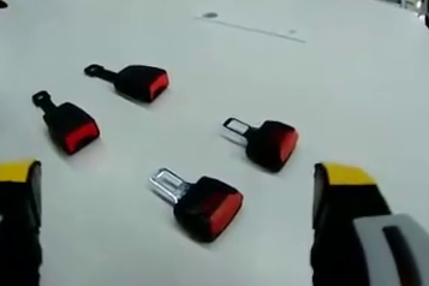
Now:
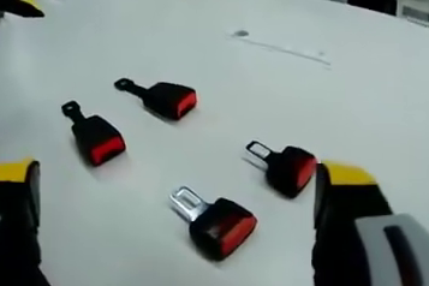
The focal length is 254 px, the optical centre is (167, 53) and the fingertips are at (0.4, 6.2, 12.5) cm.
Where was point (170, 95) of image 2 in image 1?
[141, 78]
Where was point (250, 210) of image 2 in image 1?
[235, 187]
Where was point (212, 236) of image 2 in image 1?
[198, 216]
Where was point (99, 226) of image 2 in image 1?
[79, 216]
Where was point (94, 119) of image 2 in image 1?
[65, 106]
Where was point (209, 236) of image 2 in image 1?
[195, 216]
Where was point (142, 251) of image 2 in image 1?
[127, 239]
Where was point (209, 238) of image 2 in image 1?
[196, 219]
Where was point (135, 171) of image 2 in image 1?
[110, 156]
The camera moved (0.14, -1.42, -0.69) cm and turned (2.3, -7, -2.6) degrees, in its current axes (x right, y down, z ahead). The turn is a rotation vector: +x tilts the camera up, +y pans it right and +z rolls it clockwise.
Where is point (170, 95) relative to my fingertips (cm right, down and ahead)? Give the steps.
In image 1: (141, 78)
Lens distortion: small
With the camera's turn undone = (141, 78) rotated by (-2.3, 7, 2.6) degrees = (171, 88)
Parallax in y = 88 - 95 = -7 px, too small to triangulate
Depth by eye ≈ 36.5 cm
Right of the camera = (x - centre x) · depth / focal length = (170 - 167) · 36.5 / 254 = 0.4 cm
Down from the camera = (y - centre y) · depth / focal length = (95 - 53) · 36.5 / 254 = 6.0 cm
From the fingertips = (right, down, depth) - fingertips = (0.4, 6.0, 36.5) - (0.4, 6.2, 12.5) = (0.0, -0.2, 24.0) cm
Would the fingertips close on that exact spot? no
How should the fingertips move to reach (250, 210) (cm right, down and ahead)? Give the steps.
In image 1: (235, 187)
Lens distortion: too large to triangulate
Depth by eye ≈ 21.2 cm
Right of the camera ≈ 8.4 cm
Down from the camera ≈ 16.0 cm
From the fingertips = (right, down, depth) - fingertips = (8.4, 16.0, 21.2) - (0.4, 6.2, 12.5) = (8.0, 9.8, 8.7) cm
Would the fingertips close on that exact spot? no
